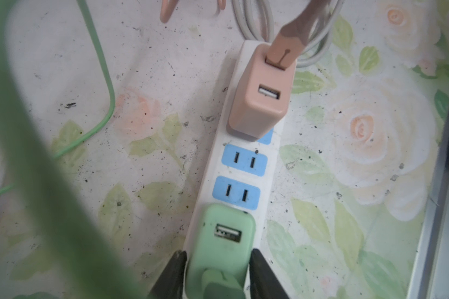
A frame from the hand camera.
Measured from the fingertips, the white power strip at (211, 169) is 2.3 inches away.
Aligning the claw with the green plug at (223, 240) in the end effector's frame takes 0.1 inches right and 0.8 inches up.
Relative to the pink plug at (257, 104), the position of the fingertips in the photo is lower.
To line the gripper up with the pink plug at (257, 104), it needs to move 0.9 inches right.
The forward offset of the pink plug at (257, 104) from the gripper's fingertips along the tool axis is 1.4 inches.
